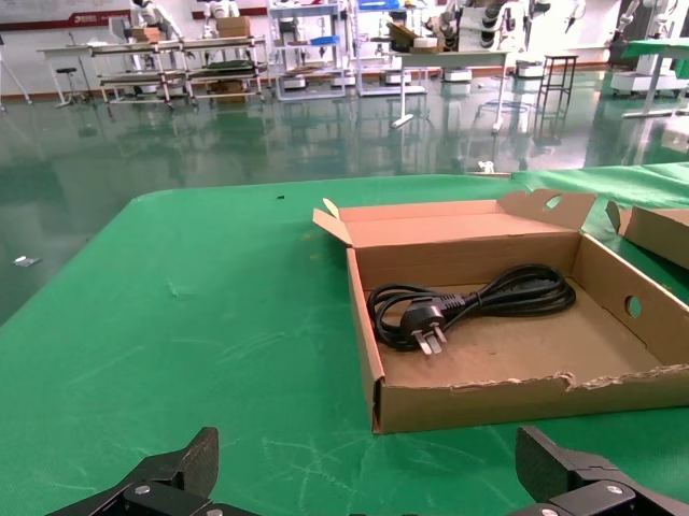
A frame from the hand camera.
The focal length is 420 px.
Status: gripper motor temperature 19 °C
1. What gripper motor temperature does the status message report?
The gripper motor temperature is 19 °C.
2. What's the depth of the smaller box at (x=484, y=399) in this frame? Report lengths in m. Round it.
0.3 metres
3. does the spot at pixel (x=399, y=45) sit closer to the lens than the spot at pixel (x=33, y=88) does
yes
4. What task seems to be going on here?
A gripper seems to be packing a power cable into a box or picking it out of one.
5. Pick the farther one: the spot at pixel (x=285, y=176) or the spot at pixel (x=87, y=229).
the spot at pixel (x=285, y=176)
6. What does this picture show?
A robot gripper's view of a green-covered surface holding an open cardboard box with a coiled black power cable inside, in a large room with a shiny green floor and equipment in the background.
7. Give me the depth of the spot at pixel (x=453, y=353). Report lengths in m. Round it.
0.4 metres
